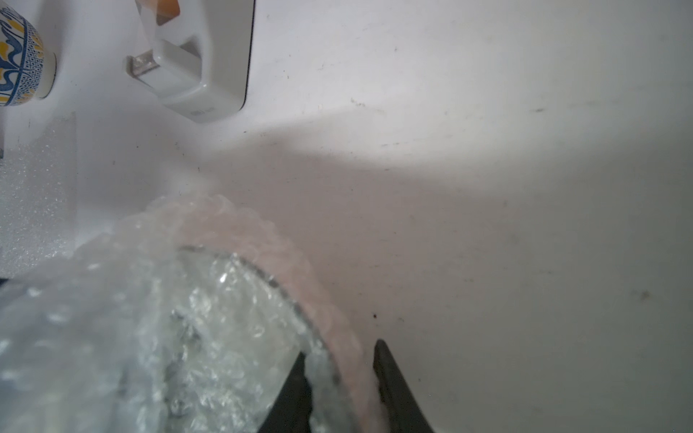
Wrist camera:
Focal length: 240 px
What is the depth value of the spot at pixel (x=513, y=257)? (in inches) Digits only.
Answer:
3.4
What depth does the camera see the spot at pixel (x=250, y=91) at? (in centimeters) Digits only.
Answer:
14.5
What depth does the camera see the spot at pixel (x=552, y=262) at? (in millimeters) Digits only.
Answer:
83
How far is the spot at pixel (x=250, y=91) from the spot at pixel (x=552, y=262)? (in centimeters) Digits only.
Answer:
16.5
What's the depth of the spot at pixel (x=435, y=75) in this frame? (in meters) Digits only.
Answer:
0.101
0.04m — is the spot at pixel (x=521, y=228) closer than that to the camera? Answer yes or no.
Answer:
No.
